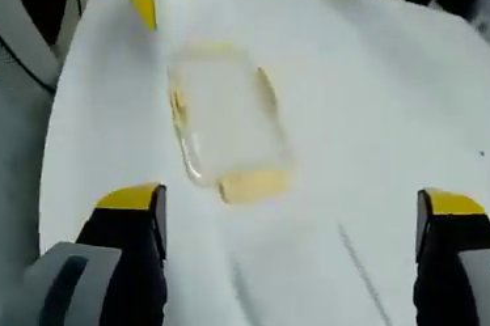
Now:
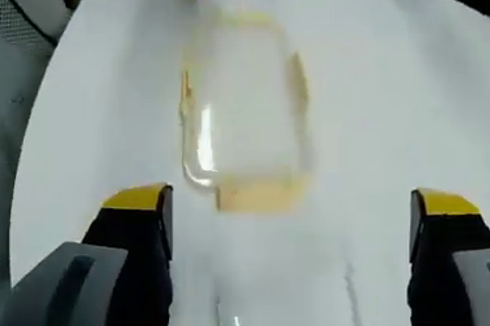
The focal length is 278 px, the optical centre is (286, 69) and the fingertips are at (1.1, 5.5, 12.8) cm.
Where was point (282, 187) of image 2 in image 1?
[273, 177]
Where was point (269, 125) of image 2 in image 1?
[248, 128]
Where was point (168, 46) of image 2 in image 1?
[147, 77]
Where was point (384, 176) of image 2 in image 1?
[361, 159]
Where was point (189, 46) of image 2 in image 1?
[167, 74]
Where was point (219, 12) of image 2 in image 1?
[185, 44]
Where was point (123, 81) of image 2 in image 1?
[120, 110]
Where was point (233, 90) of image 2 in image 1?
[211, 105]
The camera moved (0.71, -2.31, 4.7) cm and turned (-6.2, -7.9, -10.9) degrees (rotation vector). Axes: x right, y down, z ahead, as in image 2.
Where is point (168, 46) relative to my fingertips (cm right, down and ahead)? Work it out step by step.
Match in image 1: (147, 77)
Lens distortion: too large to triangulate
Estimated depth ~ 25.3 cm
Right of the camera ~ -11.5 cm
Down from the camera ~ -2.3 cm
From the fingertips = (right, down, depth) - fingertips = (-11.5, -2.3, 25.3) - (1.1, 5.5, 12.8) = (-12.6, -7.8, 12.5) cm
Is that point where the fingertips would close? no
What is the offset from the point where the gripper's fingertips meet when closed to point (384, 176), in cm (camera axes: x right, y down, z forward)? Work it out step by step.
Match in image 1: (361, 159)
Lens distortion: too large to triangulate
Estimated depth ~ 24.6 cm
Right of the camera ~ 9.6 cm
Down from the camera ~ 10.4 cm
From the fingertips = (right, down, depth) - fingertips = (9.6, 10.4, 24.6) - (1.1, 5.5, 12.8) = (8.5, 4.9, 11.8) cm
Is that point where the fingertips would close? no
